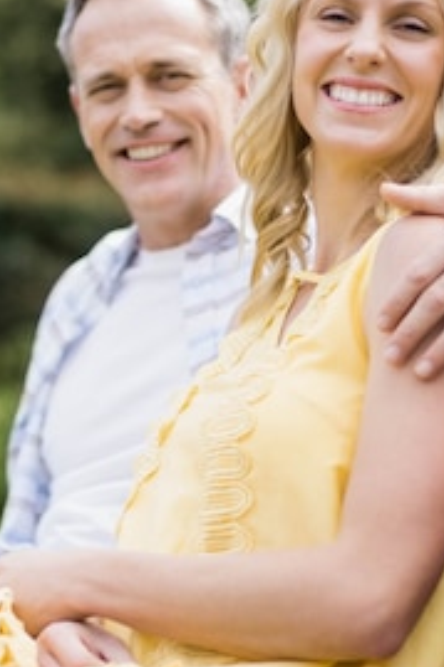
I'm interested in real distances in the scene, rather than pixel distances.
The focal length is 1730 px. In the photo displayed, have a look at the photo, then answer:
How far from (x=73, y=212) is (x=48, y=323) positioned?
8275mm

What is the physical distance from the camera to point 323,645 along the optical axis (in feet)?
7.12

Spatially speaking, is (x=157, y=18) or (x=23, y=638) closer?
(x=23, y=638)

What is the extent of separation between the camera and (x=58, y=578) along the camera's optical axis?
7.97ft

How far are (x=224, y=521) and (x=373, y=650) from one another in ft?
0.96

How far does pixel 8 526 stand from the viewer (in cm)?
385

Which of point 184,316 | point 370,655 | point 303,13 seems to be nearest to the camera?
point 370,655

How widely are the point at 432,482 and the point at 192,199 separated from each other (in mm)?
1923

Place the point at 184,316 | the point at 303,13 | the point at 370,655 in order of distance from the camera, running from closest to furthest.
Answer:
the point at 370,655, the point at 303,13, the point at 184,316

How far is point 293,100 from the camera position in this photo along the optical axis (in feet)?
9.12

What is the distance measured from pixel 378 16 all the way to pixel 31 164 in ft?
52.0

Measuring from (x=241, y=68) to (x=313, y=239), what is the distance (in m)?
1.30

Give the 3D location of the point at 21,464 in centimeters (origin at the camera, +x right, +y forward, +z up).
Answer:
(-45, 390, -30)

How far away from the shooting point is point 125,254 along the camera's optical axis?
405 cm

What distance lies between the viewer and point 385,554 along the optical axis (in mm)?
2131

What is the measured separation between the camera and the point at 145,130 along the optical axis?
13.0 feet

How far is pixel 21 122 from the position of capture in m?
18.9

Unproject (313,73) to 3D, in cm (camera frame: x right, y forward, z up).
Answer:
(14, 268, 40)

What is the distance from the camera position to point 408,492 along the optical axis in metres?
2.12

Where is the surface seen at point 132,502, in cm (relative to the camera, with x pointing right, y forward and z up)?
(-14, 263, -25)

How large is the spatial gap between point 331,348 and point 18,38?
58.7ft

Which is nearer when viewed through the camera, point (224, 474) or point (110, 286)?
point (224, 474)

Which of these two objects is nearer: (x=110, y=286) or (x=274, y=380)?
(x=274, y=380)
